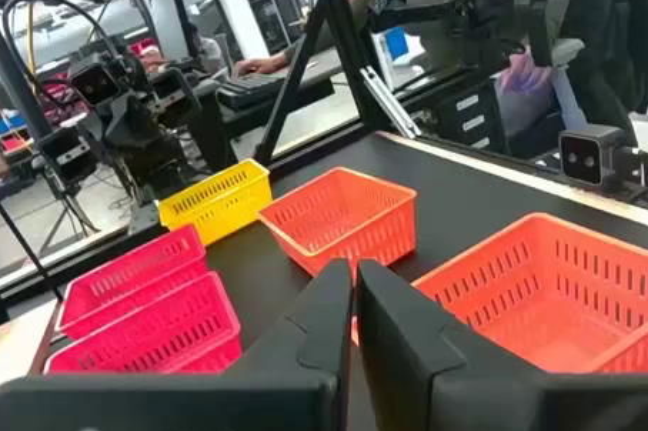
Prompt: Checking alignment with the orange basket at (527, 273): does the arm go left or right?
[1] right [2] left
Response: 1

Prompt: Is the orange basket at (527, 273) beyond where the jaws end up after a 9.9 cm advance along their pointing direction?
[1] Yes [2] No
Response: 1

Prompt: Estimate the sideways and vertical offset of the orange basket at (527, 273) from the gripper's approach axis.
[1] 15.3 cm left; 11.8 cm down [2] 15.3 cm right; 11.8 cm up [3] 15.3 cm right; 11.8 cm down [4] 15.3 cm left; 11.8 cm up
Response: 3

